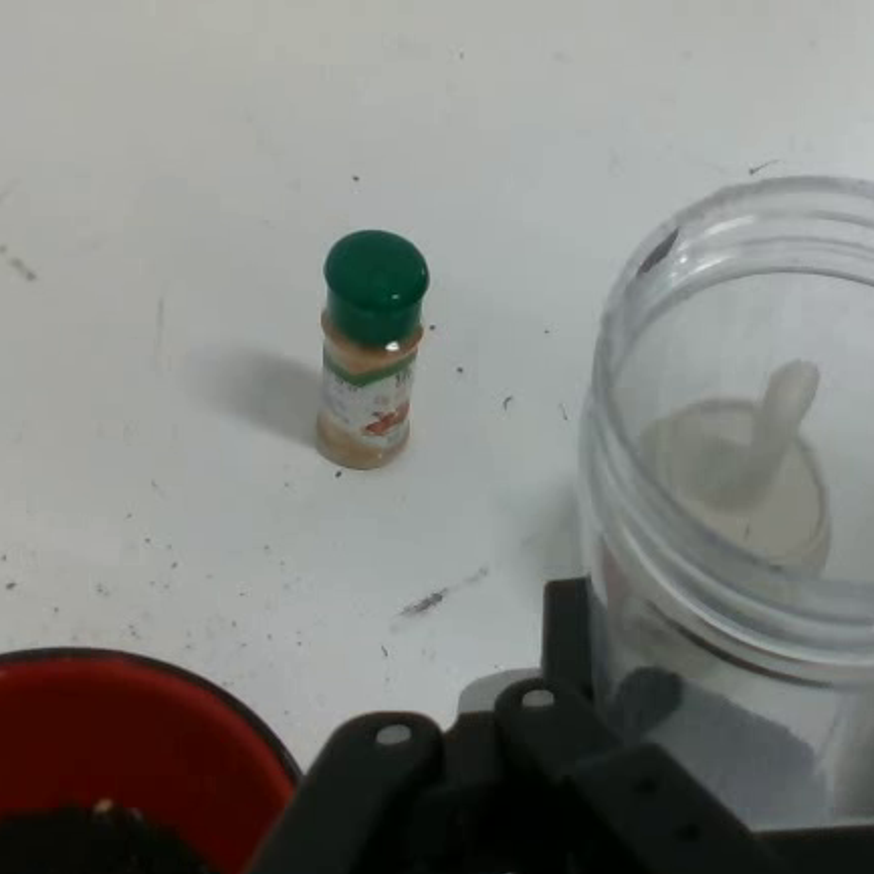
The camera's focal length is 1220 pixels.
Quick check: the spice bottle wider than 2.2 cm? yes
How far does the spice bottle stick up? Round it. approx. 10 cm
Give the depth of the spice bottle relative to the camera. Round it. approx. 42 cm
